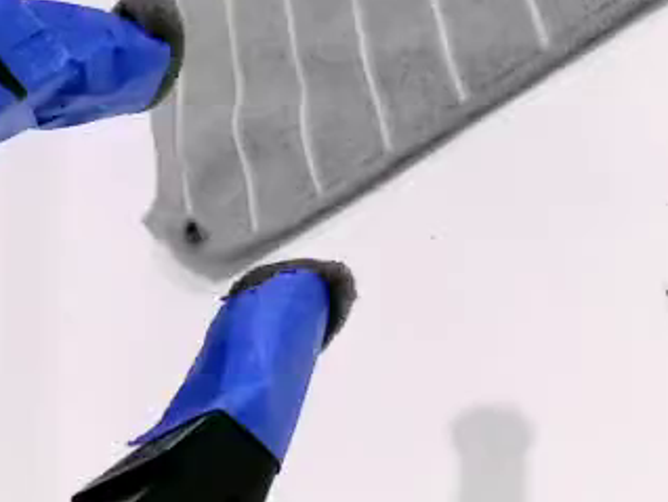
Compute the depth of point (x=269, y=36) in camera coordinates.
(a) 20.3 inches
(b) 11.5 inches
b

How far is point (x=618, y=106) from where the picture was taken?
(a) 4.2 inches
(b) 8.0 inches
b

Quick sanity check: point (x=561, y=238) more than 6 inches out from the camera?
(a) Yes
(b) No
a

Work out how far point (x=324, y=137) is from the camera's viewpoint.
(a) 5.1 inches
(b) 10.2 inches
b

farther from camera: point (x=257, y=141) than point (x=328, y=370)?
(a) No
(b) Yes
b

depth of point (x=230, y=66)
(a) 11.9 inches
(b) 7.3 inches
a

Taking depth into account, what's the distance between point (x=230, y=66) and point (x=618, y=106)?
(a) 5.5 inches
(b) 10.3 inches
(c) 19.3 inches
a

